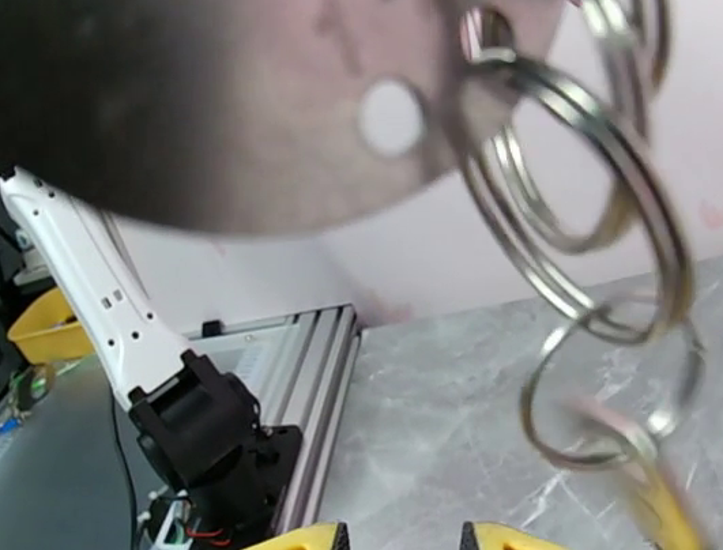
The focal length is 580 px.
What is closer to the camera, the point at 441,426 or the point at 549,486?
the point at 549,486

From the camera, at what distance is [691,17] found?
1.608ft

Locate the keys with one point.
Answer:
(671,524)

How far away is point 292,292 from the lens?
0.715m

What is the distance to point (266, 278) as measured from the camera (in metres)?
0.712

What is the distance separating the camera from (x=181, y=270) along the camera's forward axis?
73.1 cm

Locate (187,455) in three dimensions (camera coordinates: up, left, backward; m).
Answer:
(-0.121, 0.119, -0.361)

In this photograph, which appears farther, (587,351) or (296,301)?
(296,301)

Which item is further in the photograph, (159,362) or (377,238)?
(377,238)

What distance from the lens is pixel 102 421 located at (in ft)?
2.041

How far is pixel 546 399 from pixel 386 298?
0.882 ft

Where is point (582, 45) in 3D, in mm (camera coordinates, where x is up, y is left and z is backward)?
(237, -225, -528)

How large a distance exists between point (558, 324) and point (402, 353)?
0.162 m

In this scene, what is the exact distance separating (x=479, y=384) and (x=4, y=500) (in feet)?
1.812

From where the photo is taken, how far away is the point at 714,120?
21.00 inches

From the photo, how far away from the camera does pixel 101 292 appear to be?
1.202ft

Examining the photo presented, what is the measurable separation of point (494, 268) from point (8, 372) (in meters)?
2.699

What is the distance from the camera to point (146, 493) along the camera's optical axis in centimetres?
49.3
